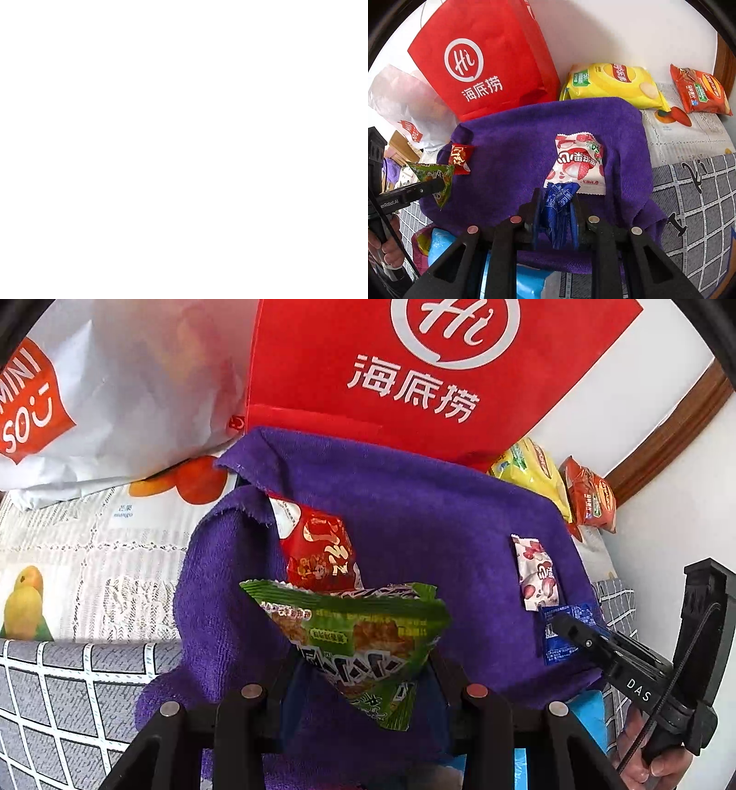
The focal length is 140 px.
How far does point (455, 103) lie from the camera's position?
0.231 meters

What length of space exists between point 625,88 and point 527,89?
15.6 cm

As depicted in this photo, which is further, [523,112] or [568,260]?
[523,112]

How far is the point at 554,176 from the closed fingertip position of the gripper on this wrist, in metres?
0.032

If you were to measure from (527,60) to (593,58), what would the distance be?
0.161m

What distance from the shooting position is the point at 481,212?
0.167m

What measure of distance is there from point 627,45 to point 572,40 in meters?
0.113

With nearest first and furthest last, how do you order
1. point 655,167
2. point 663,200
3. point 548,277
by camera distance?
1. point 548,277
2. point 663,200
3. point 655,167

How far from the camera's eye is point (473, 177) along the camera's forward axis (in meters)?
0.208

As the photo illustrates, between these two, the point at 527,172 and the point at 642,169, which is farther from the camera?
the point at 527,172

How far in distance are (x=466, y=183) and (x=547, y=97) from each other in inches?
7.76

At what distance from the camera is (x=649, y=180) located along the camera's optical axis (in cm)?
10.7

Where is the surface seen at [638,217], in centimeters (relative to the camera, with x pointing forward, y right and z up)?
(9.3, 6.8, -4.9)

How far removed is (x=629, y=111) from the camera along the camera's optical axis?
0.162 meters

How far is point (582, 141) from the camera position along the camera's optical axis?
16.9cm

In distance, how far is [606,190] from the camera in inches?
5.52

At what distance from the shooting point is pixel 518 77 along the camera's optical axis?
0.585ft

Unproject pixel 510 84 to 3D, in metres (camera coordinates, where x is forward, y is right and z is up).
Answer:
(0.191, -0.068, 0.110)

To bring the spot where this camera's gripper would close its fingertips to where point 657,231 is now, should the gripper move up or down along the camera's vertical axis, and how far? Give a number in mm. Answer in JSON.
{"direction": "down", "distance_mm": 27}

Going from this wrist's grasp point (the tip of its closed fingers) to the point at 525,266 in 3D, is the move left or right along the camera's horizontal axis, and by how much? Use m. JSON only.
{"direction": "left", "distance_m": 0.025}

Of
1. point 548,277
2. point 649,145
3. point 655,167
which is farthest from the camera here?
point 649,145

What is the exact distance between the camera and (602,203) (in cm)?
13.6

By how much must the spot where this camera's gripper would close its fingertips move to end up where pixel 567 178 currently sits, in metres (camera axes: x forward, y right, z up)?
(0.024, 0.012, 0.013)

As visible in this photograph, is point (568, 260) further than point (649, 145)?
No

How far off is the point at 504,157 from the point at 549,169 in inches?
3.13

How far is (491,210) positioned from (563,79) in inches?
11.36

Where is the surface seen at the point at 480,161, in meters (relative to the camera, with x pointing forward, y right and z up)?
(0.224, -0.129, -0.009)
